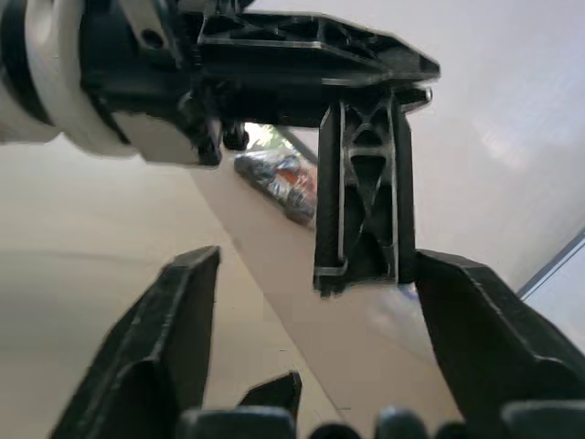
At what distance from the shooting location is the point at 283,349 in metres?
0.352

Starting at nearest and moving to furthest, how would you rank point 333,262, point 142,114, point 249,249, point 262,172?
point 333,262
point 142,114
point 249,249
point 262,172

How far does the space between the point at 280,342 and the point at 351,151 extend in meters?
0.299

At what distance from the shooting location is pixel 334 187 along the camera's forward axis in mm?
92

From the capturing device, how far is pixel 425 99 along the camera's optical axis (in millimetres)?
112

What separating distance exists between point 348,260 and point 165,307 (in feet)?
0.137

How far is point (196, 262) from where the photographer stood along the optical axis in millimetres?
86

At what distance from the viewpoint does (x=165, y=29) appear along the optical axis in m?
0.088

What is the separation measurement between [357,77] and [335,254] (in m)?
0.049

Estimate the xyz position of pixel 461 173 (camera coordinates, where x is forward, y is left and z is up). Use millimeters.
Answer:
(750, -343, 95)

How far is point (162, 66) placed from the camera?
0.322 ft

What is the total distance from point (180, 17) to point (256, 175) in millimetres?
561

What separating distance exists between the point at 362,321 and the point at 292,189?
0.889 ft

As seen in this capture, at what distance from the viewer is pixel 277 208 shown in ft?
2.114

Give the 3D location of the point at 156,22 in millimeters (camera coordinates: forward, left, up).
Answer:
(87, 34, 48)

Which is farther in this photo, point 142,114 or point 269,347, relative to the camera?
point 269,347

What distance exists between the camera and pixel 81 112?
0.113 meters

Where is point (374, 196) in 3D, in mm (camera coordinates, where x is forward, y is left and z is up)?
(91, -20, 6)

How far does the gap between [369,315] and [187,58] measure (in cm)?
46.3

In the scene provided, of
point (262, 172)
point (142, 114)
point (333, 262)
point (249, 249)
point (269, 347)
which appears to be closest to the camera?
point (333, 262)

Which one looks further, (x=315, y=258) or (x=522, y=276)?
(x=522, y=276)

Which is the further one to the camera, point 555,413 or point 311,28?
point 311,28

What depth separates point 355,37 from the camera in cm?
10.4
